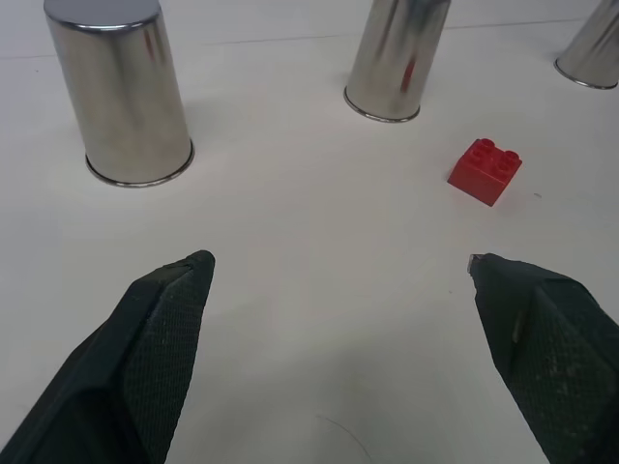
The spot at [349, 76] vs the spot at [479, 200]: how much deeper into the scene is the first?
=> around 4.7cm
The spot at [456, 159] vs the spot at [42, 401]: how much deeper into the scene is the first?
=> around 18.7cm
The spot at [142, 138] vs the spot at [125, 21]: how much deeper into the scene is the first?
=> around 3.2cm
Distance between the spot at [162, 320] and the spot at [349, 76] please
=> around 24.4cm
Is the spot at [162, 320] more distant from the camera than 15cm? True or false?
=> false
What's the straight distance from the spot at [42, 401] over to the spot at [456, 159]?
=> around 24.2cm
